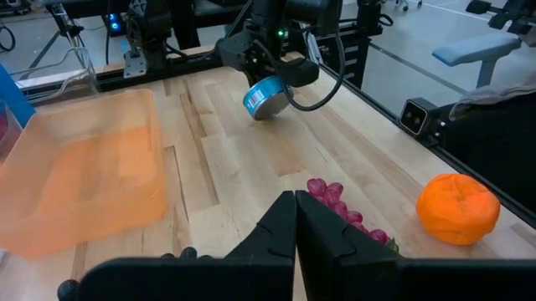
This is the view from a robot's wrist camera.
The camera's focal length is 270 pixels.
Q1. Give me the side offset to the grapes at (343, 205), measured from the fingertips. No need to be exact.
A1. 66 mm to the right.

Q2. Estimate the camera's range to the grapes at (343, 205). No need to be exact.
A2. 286 mm.

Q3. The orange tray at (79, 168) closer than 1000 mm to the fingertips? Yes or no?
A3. Yes.

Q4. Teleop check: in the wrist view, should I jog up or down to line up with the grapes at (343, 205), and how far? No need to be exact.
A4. 94 mm down.

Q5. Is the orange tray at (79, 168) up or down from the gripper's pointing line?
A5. Down.

